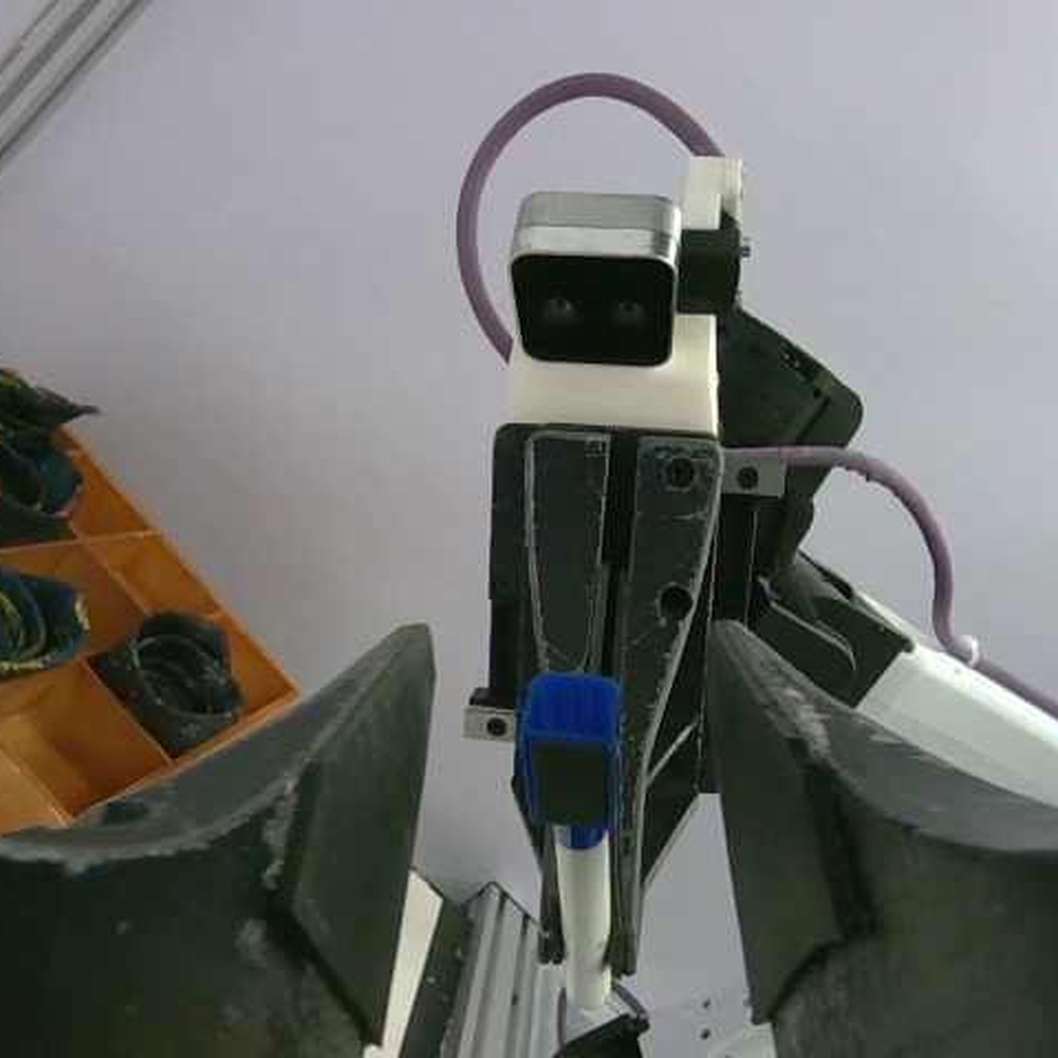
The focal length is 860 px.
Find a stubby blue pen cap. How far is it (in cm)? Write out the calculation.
Position in the image: (569, 726)
Edges: (520, 758), (617, 761)
Size in pixels = √((617 − 520)² + (761 − 758)²) = 97 px
Real size ≈ 1.4 cm
Depth = focal length × real size ÷ size in pixels = 860 × 1.4 ÷ 97 = 12.4 cm
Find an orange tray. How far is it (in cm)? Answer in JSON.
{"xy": [84, 750], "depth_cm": 50.0}
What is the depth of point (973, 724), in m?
0.368
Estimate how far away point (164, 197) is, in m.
0.680
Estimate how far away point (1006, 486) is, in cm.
70.3
